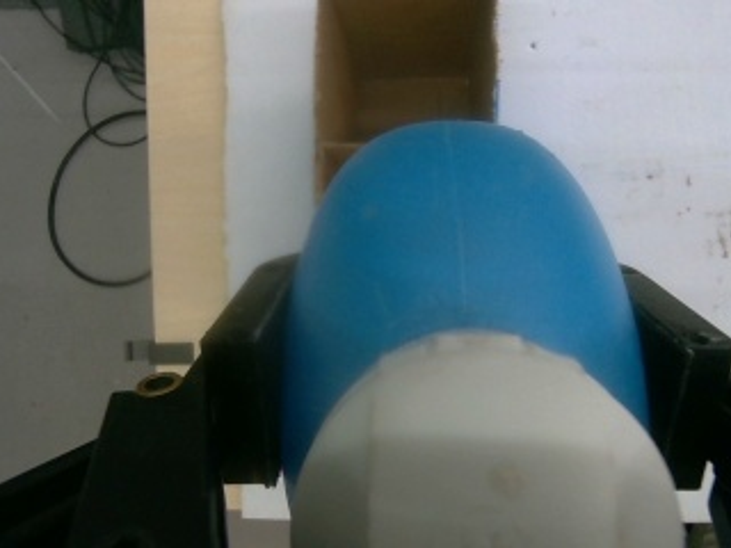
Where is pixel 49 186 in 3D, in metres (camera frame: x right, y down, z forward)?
(-0.743, -0.207, 1.205)

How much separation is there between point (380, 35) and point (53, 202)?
44.54 inches

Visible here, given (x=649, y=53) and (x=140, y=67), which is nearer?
(x=649, y=53)

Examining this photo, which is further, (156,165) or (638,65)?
(156,165)

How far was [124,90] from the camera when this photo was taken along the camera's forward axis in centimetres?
117.2

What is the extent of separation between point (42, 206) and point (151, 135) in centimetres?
91.3

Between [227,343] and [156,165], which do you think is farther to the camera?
[156,165]

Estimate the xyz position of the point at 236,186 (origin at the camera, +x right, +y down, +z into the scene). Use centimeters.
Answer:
(-11.7, -8.0, 46.0)

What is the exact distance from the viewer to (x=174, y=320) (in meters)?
0.482

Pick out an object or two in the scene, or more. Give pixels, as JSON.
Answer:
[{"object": "white cap", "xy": [485, 457]}]

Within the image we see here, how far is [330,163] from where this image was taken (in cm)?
28.7

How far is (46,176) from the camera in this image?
120.6 cm

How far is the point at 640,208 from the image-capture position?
40.4 cm

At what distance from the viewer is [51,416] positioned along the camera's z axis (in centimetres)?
121.5

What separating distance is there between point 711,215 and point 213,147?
1.455ft

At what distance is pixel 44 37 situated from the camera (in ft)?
3.949

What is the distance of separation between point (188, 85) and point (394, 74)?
0.656ft

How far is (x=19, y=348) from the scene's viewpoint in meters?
1.225
